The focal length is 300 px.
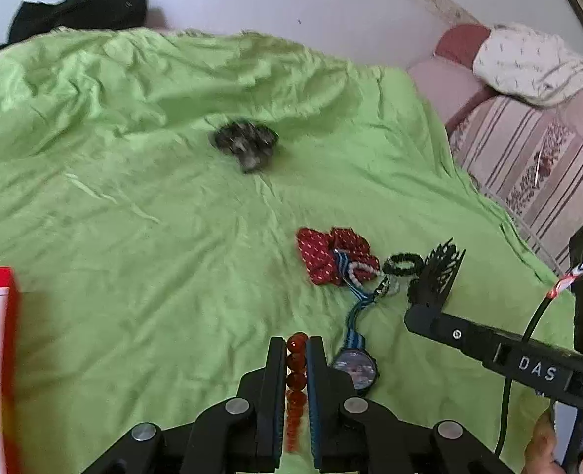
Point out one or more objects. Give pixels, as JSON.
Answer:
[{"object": "box", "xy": [6, 328]}, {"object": "striped sofa", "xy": [571, 160]}]

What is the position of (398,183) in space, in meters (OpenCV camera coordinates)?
(0.193, -0.099, 0.523)

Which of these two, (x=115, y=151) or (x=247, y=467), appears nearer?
(x=247, y=467)

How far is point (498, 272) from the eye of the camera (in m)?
0.414

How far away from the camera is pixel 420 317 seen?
175 mm

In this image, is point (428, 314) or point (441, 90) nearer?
point (428, 314)

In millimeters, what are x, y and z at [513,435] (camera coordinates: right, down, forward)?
(221, 189, 190)

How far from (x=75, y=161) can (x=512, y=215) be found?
0.827 metres

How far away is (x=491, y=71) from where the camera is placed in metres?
0.566

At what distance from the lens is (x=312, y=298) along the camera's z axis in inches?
11.07

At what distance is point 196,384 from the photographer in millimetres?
183

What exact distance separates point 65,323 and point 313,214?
0.309 metres

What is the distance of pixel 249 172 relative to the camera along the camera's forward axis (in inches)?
16.85

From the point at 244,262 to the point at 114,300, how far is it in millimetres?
126

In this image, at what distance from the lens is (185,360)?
0.638 feet

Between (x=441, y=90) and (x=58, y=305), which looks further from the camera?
(x=441, y=90)

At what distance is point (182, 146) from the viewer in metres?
0.421

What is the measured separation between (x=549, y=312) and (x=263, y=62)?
67.9 cm
